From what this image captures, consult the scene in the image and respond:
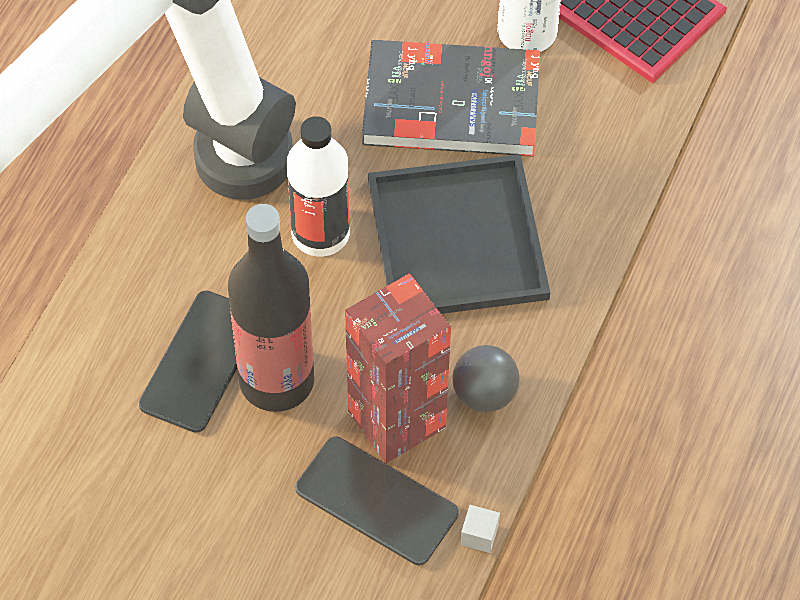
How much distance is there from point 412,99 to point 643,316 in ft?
2.49

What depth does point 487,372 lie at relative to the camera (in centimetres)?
218.6

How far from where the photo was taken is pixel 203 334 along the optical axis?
2.27 m

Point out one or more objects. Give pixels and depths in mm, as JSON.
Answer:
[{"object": "box", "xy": [397, 367], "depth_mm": 2050}, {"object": "bottle", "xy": [271, 318], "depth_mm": 2075}]

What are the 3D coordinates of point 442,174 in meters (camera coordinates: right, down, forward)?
(0.045, -0.133, 2.375)

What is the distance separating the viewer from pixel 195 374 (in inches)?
88.48

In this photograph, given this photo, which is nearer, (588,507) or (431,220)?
(431,220)

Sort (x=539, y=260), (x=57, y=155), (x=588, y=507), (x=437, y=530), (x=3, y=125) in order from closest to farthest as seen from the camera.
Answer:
(x=3, y=125) → (x=437, y=530) → (x=539, y=260) → (x=588, y=507) → (x=57, y=155)

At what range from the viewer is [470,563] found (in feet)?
7.07

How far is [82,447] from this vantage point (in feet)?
7.27

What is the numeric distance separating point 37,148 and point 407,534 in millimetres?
1232

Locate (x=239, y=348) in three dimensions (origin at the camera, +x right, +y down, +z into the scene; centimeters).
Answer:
(-15.5, 4.7, 215.7)

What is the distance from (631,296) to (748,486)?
318 millimetres

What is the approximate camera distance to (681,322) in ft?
9.99

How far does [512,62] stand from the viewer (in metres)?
2.43

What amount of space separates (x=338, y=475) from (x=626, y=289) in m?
0.97

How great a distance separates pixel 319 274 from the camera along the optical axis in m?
2.32

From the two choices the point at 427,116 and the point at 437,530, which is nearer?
the point at 437,530
